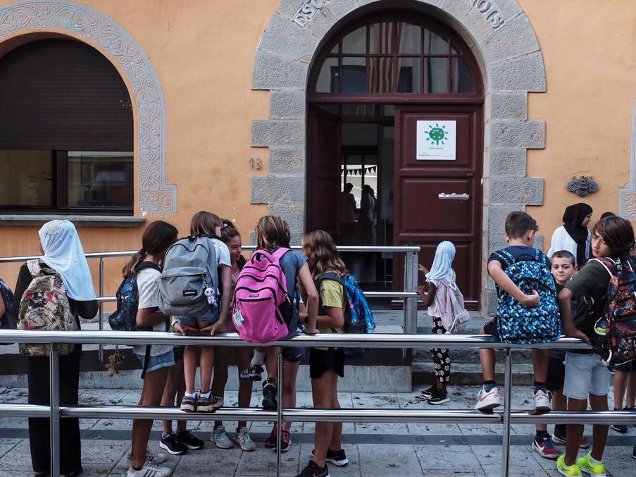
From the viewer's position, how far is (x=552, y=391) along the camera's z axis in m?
4.88

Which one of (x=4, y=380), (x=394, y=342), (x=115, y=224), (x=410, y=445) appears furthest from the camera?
(x=115, y=224)

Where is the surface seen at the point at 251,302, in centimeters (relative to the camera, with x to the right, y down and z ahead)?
(-38, 36, 385)

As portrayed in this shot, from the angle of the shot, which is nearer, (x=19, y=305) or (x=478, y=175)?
(x=19, y=305)

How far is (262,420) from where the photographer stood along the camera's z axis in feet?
13.5

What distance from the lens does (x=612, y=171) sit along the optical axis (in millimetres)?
7661

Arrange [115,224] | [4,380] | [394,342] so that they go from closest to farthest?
[394,342], [4,380], [115,224]

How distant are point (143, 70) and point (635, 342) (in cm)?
602

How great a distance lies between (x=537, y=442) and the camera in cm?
494

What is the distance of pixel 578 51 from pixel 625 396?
3792mm

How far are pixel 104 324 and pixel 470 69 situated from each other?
17.2ft

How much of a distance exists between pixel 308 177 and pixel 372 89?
1315 millimetres

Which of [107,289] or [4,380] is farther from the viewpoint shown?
[107,289]

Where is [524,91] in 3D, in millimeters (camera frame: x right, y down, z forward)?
(2344, -1672, 7664)

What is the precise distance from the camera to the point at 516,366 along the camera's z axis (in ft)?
22.3

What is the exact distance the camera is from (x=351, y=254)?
11920mm

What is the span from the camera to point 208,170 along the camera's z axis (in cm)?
785

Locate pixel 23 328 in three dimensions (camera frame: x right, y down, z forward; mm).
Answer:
(-1822, 557, 4225)

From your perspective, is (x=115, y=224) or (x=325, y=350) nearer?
(x=325, y=350)

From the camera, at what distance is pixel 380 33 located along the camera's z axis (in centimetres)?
818

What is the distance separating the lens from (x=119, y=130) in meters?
8.19

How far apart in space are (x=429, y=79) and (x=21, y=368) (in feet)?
18.1

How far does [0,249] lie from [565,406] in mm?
6458
